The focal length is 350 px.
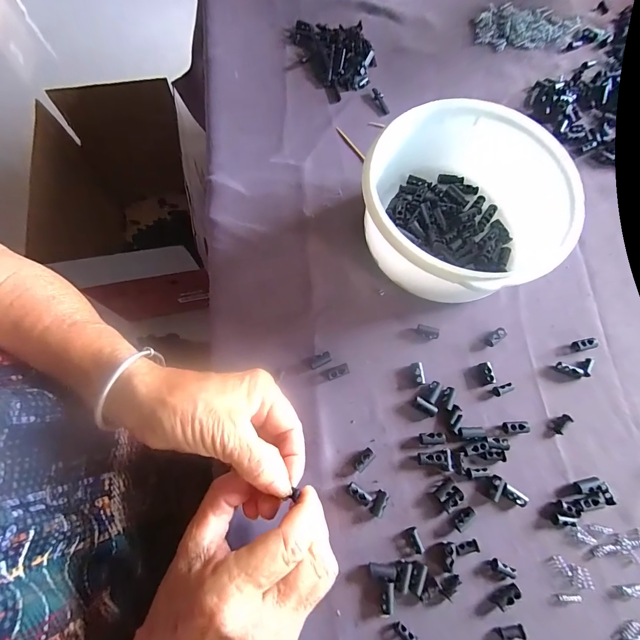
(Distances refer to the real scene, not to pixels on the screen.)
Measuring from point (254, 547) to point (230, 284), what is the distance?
7.98 inches

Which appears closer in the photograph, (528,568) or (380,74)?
(528,568)

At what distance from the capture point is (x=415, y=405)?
0.914 feet

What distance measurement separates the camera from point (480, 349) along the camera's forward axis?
0.295 metres

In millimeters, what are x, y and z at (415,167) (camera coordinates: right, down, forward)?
(93, -149, 336)

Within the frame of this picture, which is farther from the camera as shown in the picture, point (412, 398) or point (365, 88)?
point (365, 88)

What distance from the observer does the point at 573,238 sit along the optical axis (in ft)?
0.821

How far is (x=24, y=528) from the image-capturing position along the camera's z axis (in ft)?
0.623

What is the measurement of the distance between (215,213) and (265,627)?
0.303 metres

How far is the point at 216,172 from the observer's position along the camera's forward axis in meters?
0.339

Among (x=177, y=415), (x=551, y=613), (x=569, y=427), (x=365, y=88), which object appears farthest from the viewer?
(x=365, y=88)

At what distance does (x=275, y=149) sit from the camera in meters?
0.351

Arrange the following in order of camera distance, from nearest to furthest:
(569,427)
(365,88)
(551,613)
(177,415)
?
(177,415)
(551,613)
(569,427)
(365,88)

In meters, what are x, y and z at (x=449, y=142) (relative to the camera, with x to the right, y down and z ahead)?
(0.118, -0.161, 0.314)

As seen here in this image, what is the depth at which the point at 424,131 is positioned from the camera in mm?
306

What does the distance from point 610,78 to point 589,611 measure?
1.647 ft

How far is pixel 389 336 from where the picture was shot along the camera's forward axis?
0.298 m

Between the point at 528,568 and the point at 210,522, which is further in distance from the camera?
the point at 528,568

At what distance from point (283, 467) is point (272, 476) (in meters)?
0.011

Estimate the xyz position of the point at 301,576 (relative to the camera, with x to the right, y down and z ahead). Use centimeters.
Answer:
(-1.0, 13.4, 18.1)

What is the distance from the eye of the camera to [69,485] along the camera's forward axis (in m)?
0.233

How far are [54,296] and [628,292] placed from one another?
478 millimetres

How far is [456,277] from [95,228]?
949 mm
